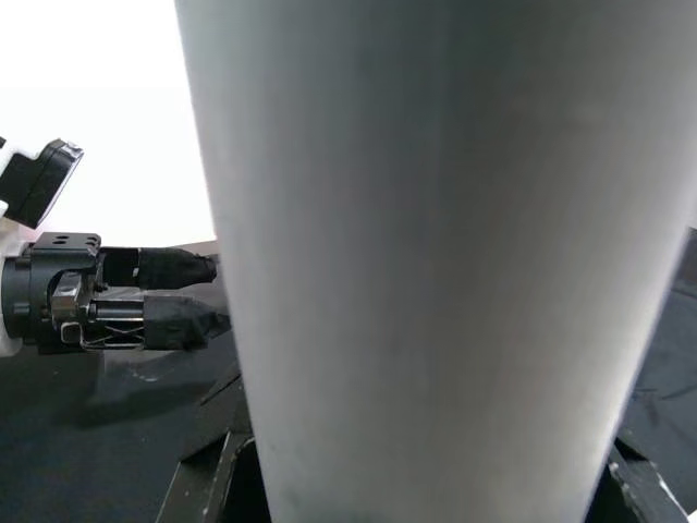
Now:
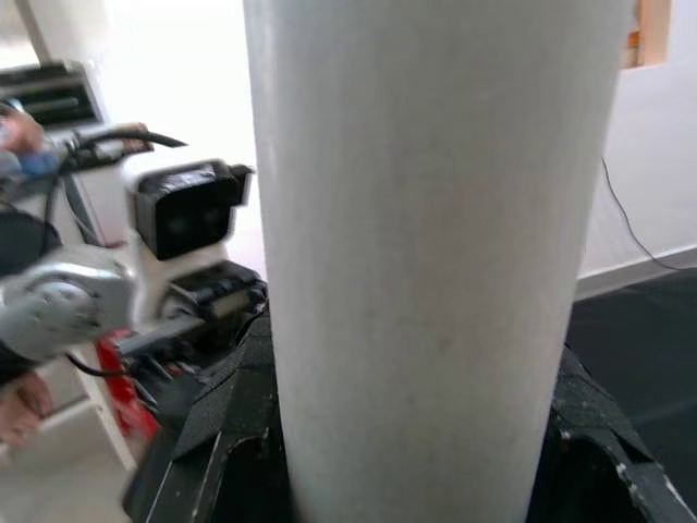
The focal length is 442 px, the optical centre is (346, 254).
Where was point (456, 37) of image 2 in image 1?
out of view
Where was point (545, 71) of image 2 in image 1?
out of view
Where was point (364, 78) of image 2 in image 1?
out of view
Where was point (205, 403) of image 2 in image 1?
on the gripper
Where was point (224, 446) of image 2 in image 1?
on the gripper
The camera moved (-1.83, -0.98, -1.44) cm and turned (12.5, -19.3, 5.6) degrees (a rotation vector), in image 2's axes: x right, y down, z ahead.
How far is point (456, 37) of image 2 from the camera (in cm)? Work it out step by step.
In image 1: out of view, so can't triangulate
Depth by eye ≈ 4.2 cm
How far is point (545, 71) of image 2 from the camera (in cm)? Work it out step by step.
In image 1: out of view, so can't triangulate
Depth by eye ≈ 4.3 cm
